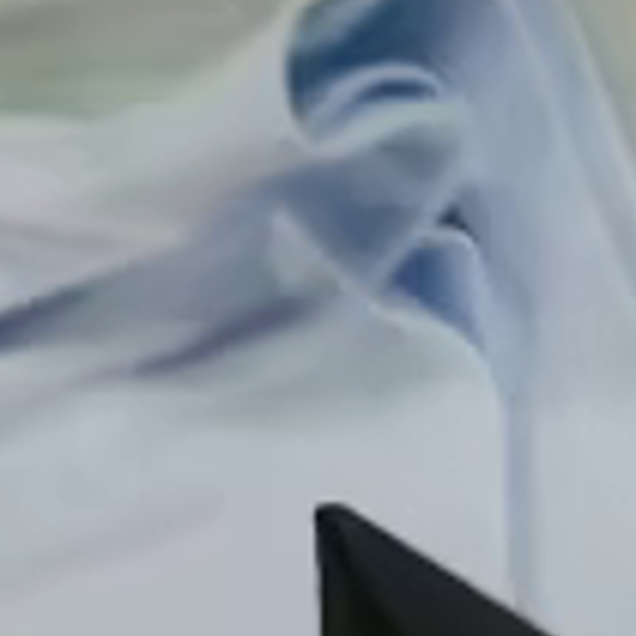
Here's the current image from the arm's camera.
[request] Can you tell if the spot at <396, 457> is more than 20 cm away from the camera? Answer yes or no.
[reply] Yes.
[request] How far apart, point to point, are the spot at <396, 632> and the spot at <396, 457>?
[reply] Measured in 3D, the distance from the spot at <396, 632> to the spot at <396, 457> is 12.0 cm.
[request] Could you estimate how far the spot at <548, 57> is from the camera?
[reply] Measured from the camera, the spot at <548, 57> is 24.3 cm away.
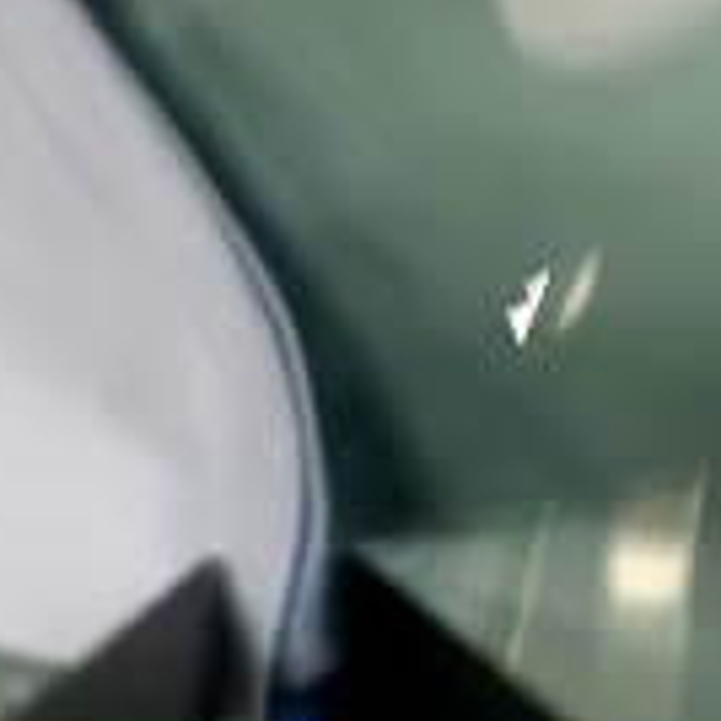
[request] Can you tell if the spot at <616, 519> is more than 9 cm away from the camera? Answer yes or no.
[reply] Yes.
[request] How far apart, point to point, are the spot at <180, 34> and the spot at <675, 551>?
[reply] Measured in 3D, the distance from the spot at <180, 34> to the spot at <675, 551> is 8.7 cm.
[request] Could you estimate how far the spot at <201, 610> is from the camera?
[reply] Measured from the camera, the spot at <201, 610> is 16.7 cm away.
